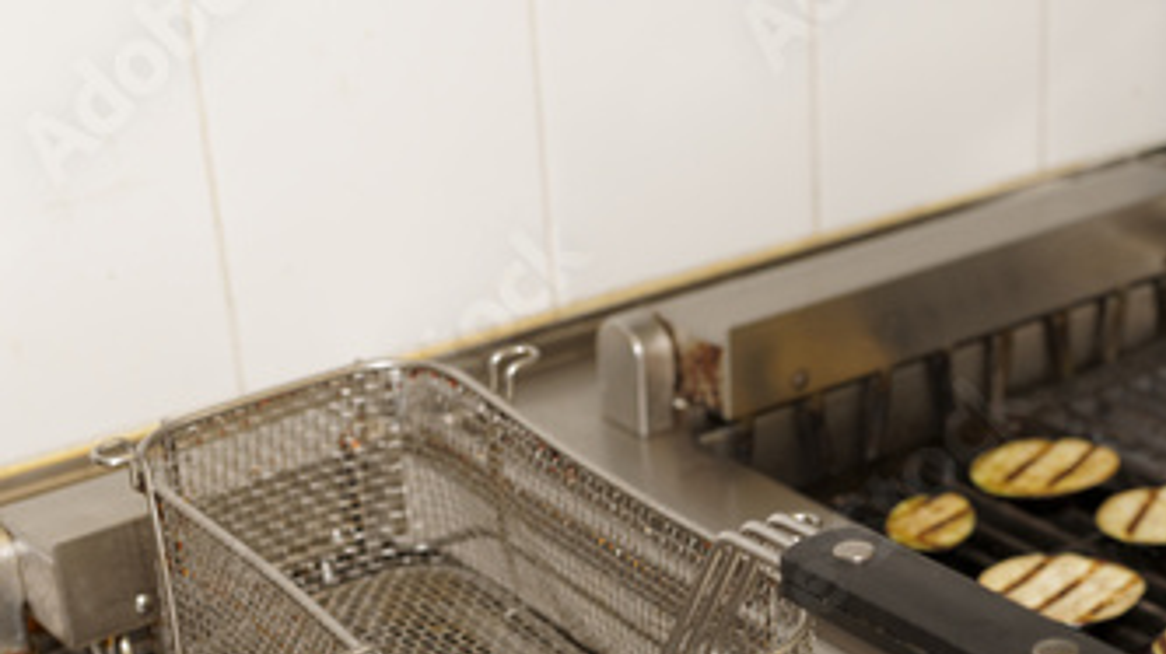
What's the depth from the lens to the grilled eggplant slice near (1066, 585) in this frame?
1.5 meters
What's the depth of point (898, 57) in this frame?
1.8 meters
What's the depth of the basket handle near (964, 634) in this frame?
1.1 meters
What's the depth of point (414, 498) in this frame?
1.5 meters
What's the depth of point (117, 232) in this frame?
1.5 meters
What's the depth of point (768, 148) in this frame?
1.7 meters
